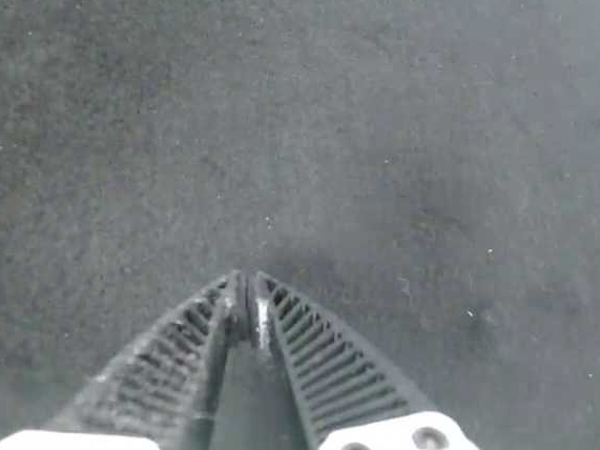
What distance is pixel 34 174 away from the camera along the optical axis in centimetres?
15.4

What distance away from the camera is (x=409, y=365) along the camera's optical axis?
0.165m

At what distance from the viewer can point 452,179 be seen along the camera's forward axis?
20.1 centimetres

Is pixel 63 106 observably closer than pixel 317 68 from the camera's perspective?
Yes

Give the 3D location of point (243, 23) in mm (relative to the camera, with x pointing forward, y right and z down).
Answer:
(190, -23, -80)

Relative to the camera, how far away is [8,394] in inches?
5.06

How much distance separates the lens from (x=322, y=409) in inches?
3.42

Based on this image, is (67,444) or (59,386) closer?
(67,444)

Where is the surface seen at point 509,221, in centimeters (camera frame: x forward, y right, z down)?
(20.4, 8.8, -0.2)

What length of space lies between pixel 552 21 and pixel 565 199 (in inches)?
3.69

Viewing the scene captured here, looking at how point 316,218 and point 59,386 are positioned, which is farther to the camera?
point 316,218

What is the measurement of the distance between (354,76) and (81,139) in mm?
110

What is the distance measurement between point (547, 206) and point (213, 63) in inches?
6.06

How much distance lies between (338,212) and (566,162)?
11.8cm

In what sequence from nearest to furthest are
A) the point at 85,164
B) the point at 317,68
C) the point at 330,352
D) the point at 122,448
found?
the point at 122,448 → the point at 330,352 → the point at 85,164 → the point at 317,68

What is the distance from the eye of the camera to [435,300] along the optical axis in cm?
18.2

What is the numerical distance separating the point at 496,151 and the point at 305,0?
0.105 m

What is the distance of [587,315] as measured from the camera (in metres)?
0.204

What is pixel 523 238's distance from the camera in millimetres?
204

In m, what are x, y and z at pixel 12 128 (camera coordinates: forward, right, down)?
(0.155, -0.095, -0.032)

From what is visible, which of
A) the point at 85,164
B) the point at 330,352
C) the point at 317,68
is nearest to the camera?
the point at 330,352

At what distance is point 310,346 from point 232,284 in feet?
0.103

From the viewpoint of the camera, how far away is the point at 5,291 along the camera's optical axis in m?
0.141
